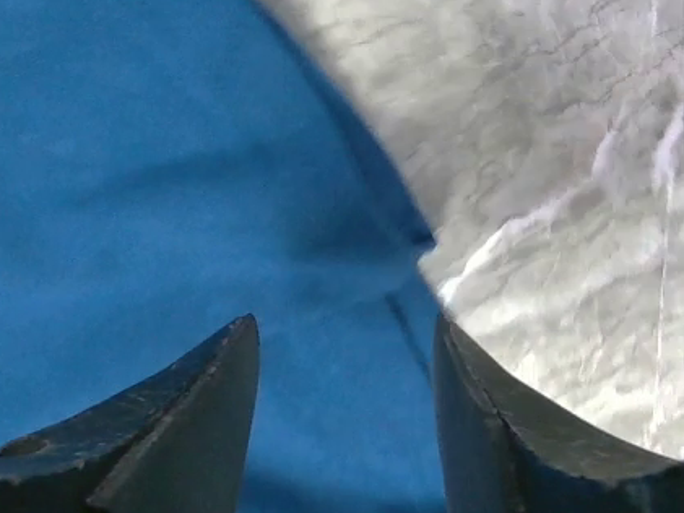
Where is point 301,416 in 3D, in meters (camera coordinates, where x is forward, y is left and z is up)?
(0.198, 0.012, -0.050)

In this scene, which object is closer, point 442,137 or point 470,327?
point 442,137

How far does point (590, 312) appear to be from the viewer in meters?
0.18

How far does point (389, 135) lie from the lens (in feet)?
0.52

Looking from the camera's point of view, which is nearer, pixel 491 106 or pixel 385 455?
pixel 491 106

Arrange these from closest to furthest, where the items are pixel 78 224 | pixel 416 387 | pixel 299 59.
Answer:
pixel 299 59 < pixel 78 224 < pixel 416 387

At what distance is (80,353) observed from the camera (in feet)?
0.63

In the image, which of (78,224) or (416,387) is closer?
(78,224)

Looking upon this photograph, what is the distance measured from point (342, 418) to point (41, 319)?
3.67 inches

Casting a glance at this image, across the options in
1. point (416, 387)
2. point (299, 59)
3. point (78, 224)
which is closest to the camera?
point (299, 59)

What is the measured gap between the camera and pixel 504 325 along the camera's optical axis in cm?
18.4

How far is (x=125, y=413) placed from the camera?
0.09 m

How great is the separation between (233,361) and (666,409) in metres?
0.15

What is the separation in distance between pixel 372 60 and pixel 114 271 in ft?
0.30

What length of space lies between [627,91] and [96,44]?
124mm

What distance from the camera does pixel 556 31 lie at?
142mm

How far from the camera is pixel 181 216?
16.8cm

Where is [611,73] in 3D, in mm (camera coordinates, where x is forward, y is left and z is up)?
(146, -63, 43)

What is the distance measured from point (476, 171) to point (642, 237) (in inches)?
1.94

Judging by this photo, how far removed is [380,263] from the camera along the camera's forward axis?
0.569 ft

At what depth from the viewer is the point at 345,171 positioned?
0.528 feet

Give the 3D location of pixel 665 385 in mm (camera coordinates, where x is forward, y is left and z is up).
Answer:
(192, -100, -40)

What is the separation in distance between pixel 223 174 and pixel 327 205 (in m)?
0.03
